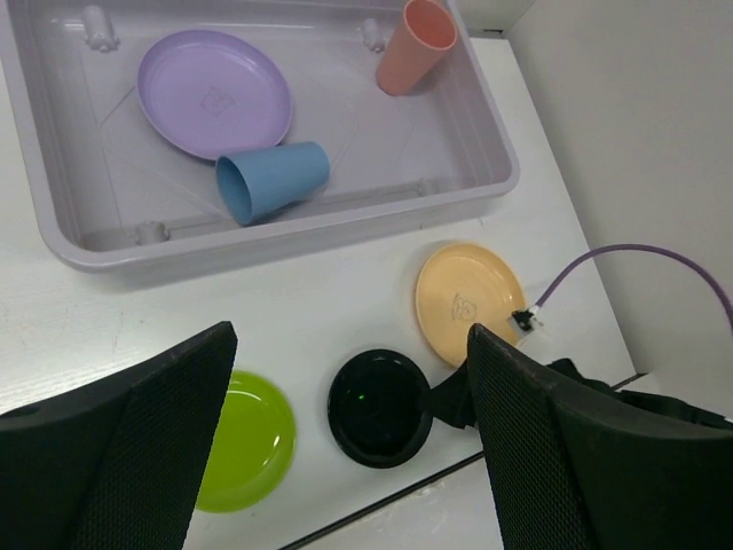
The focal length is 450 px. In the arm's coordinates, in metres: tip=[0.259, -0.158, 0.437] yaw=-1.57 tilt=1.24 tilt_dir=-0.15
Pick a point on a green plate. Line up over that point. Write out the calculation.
Green plate: pixel (253, 447)
Where the gripper would land: (213, 399)
Gap right in the image: about 0.051 m
Gap up in the image: about -0.052 m
Image right, in the arm's axes = (cos(yaw), sin(yaw)) = (cos(-1.57), sin(-1.57)) = (0.001, -1.000)
Image up, in the arm's axes = (-sin(yaw), cos(yaw)) = (1.000, 0.001)
Move = gap right * image right + gap up * image up = 0.051 * (0.001, -1.000) + (-0.052) * (1.000, 0.001) = (-0.052, -0.051) m
Goal = tip + move = (0.259, -0.158) + (-0.052, -0.051) = (0.207, -0.209) m
Length of the move = sqrt((-0.052)^2 + (-0.051)^2) = 0.073 m
Lined up before the move (within 0.02 m)? 0.073 >= 0.02, so no
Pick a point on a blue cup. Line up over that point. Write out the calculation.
Blue cup: pixel (263, 180)
Where the gripper would land: (213, 399)
Gap right in the image: about 0.020 m
Gap up in the image: about 0.247 m
Image right, in the arm's axes = (cos(yaw), sin(yaw)) = (cos(-1.57), sin(-1.57)) = (0.001, -1.000)
Image up, in the arm's axes = (-sin(yaw), cos(yaw)) = (1.000, 0.001)
Move = gap right * image right + gap up * image up = 0.020 * (0.001, -1.000) + 0.247 * (1.000, 0.001) = (0.247, -0.020) m
Goal = tip + move = (0.259, -0.158) + (0.247, -0.020) = (0.506, -0.178) m
Length of the move = sqrt(0.247^2 + (-0.020)^2) = 0.248 m
Lined up before the move (within 0.02 m)? 0.248 >= 0.02, so no
